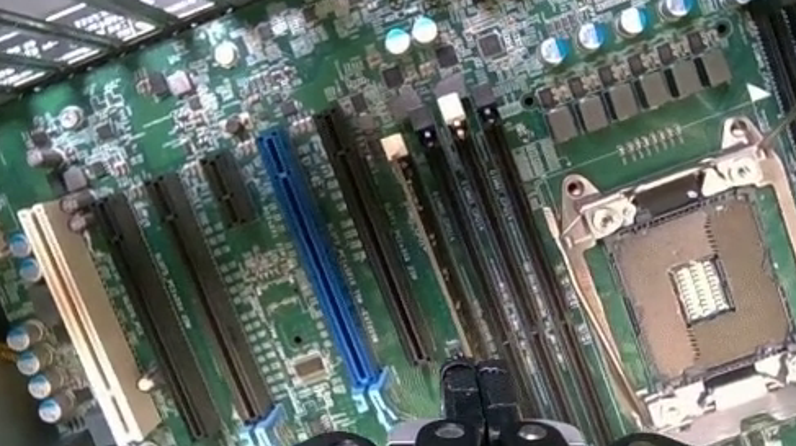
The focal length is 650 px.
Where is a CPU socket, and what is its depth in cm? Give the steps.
Location: (703, 283)
Endpoints: (661, 178), (738, 406)
Span in the image = sqrt((738 - 661)^2 + (406 - 178)^2) = 241 px
Physical span ≈ 8.0 cm
Distance from the camera = focal length * physical span / span in the image = 650 * 8.0 / 241 = 21.6 cm
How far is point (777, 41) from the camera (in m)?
0.202
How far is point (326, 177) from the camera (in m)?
0.217
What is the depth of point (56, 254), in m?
0.208
